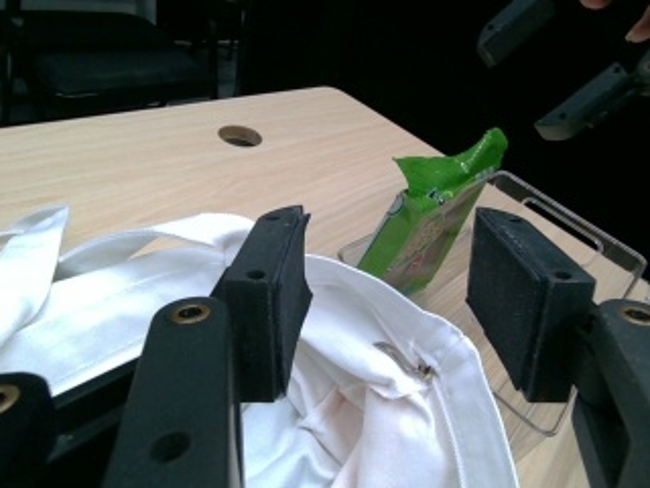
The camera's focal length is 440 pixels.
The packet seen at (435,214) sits 246 millimetres from the camera.
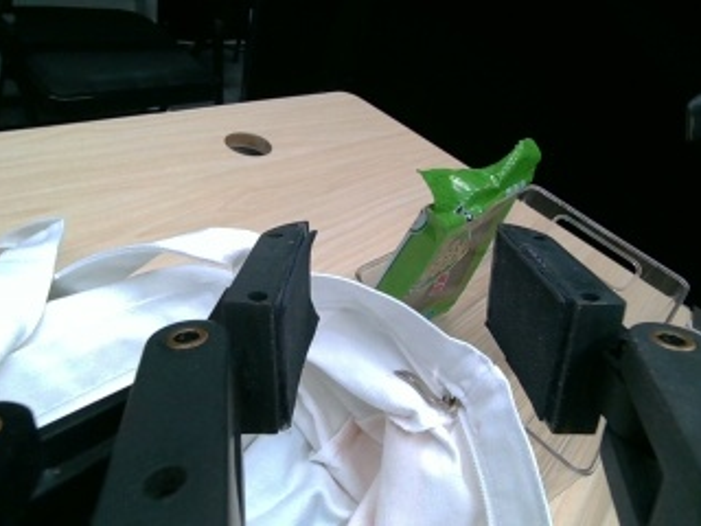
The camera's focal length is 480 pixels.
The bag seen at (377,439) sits 242 millimetres from the camera.
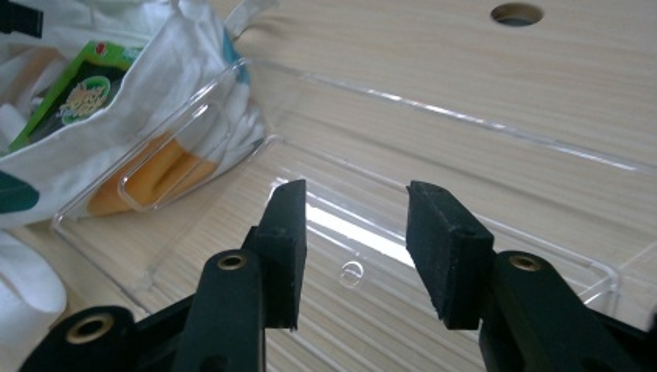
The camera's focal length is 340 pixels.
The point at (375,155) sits 264 millimetres from the camera.
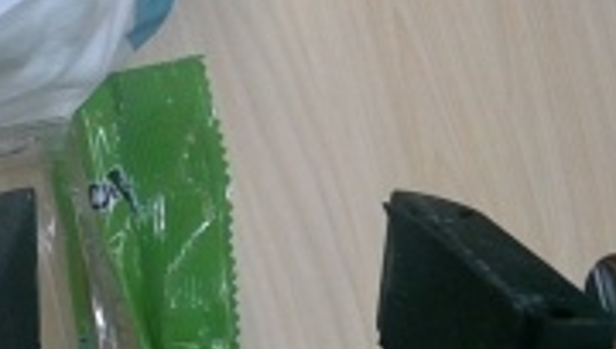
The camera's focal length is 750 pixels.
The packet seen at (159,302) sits 155 millimetres from the camera.
